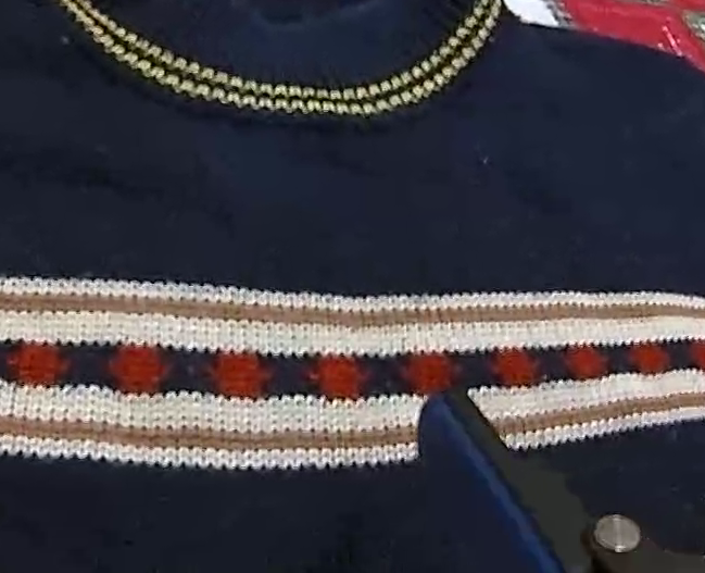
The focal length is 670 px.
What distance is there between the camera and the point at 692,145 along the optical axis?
0.243 metres

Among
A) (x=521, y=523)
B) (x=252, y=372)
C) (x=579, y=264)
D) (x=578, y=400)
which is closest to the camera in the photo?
(x=521, y=523)

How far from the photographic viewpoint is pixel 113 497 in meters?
0.139

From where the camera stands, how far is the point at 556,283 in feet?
0.662

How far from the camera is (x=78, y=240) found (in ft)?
0.530

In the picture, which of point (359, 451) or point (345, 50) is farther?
point (345, 50)

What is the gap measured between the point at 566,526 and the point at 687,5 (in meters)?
0.368

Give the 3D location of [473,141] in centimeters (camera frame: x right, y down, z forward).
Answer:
(4.1, -4.6, 21.5)

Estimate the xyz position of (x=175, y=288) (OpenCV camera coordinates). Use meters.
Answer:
(-0.045, 0.001, 0.165)

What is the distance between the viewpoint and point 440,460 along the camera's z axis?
11.6 centimetres

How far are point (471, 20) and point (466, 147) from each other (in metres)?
0.053

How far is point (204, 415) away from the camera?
154 mm

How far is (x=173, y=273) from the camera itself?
16.6 cm

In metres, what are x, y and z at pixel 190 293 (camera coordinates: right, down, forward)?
(-0.041, 0.002, 0.166)

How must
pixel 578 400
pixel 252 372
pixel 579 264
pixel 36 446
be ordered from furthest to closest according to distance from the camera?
1. pixel 579 264
2. pixel 578 400
3. pixel 252 372
4. pixel 36 446

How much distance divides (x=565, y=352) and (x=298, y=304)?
82 millimetres

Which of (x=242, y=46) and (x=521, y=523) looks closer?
(x=521, y=523)

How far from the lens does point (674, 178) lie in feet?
0.764

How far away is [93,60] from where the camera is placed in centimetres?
18.4

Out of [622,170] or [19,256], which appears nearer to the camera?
[19,256]

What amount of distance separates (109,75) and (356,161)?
80mm

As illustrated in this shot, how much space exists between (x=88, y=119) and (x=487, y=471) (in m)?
0.146

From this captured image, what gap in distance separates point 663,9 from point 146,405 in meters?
0.346
